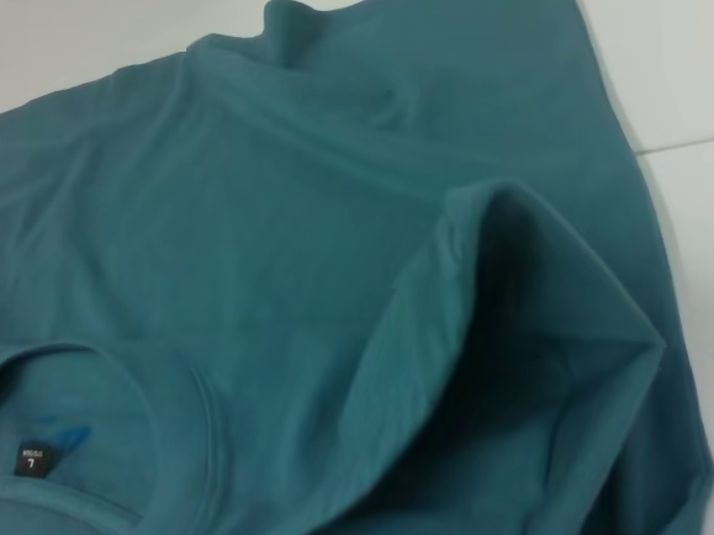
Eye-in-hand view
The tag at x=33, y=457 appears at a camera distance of 32.6 centimetres.
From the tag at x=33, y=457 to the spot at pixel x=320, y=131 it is 21.3 centimetres.
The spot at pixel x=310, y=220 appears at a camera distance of 36.6 centimetres.
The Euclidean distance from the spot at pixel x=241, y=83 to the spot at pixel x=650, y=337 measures 30.7 centimetres.
